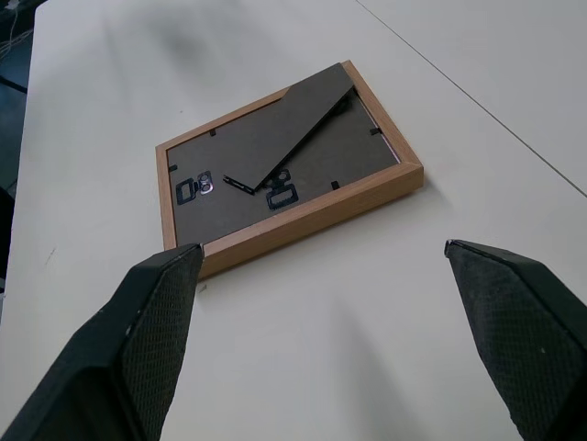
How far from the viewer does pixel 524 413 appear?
0.069 metres

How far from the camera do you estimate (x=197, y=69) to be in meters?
0.366

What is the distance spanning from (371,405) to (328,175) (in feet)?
0.415

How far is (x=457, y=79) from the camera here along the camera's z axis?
0.262 m

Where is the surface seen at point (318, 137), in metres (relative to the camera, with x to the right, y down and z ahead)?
(0.020, -0.055, 0.239)

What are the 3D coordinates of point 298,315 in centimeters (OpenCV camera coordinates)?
(0.5, 5.3, 20.1)

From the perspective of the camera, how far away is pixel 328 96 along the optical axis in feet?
0.833

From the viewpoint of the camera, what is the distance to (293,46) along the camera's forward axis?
1.116 feet

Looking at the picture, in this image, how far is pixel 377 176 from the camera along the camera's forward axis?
0.691 ft

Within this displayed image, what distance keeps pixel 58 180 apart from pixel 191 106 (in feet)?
0.478

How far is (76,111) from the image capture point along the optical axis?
398 mm

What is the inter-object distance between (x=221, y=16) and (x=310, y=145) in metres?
0.266

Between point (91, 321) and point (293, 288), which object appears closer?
point (91, 321)

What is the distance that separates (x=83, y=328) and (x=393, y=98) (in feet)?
0.849

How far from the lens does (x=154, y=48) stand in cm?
41.6

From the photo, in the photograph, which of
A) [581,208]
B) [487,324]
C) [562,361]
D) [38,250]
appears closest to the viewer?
[562,361]

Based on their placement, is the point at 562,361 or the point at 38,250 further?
the point at 38,250

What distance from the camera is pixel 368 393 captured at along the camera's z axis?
171 millimetres

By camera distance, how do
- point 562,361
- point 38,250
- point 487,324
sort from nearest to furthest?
point 562,361
point 487,324
point 38,250

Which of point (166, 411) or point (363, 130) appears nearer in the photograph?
point (166, 411)

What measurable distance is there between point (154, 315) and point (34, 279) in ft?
0.914

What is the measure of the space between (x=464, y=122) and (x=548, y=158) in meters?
0.055

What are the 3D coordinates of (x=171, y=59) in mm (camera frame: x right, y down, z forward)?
(-129, -176, 392)
